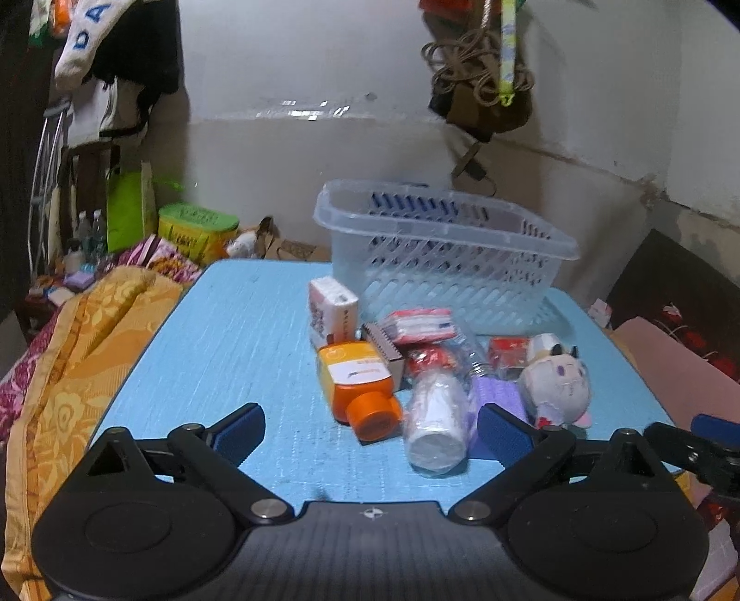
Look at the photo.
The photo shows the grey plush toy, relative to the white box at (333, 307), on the right.
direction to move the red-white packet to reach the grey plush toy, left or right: right
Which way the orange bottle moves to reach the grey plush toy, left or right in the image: right.
